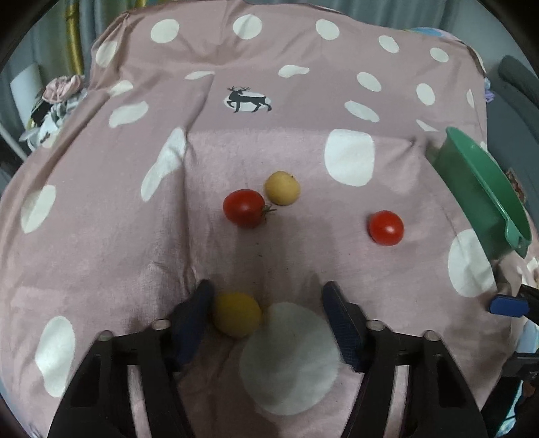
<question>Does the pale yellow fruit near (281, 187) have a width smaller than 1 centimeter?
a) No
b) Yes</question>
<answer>a) No</answer>
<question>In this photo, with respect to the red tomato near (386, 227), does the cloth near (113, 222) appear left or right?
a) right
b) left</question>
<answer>b) left</answer>
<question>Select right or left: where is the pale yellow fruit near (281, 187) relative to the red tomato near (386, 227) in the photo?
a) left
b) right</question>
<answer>a) left</answer>
